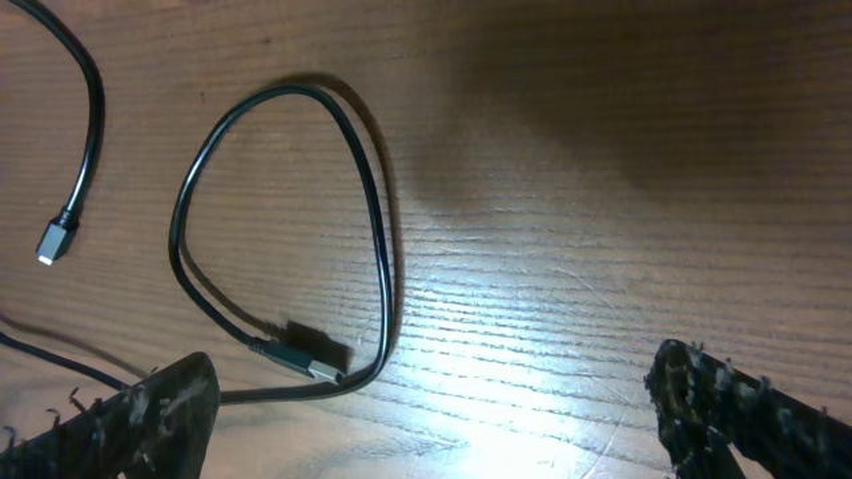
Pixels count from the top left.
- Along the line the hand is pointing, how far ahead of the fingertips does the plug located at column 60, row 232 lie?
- 11.6 cm in the pointing direction.
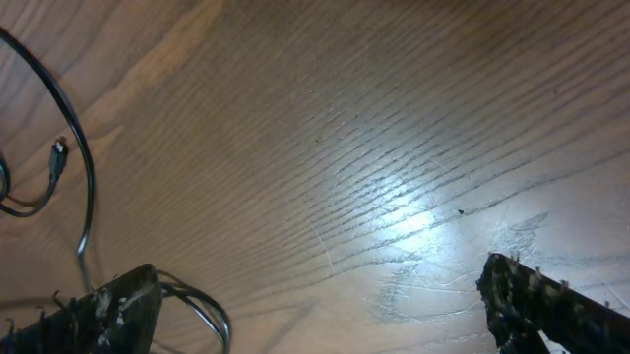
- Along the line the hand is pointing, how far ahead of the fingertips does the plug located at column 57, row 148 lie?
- 14.9 cm in the pointing direction.
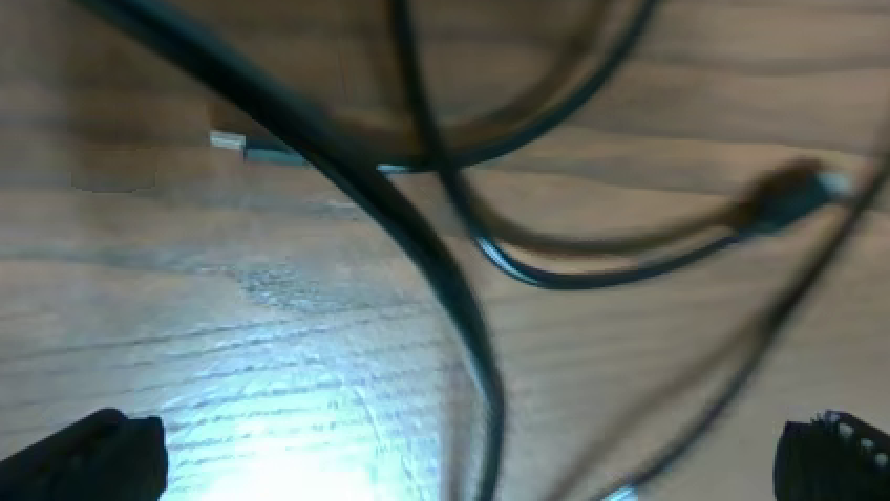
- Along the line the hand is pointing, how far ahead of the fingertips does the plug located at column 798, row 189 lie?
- 9.7 cm in the pointing direction.
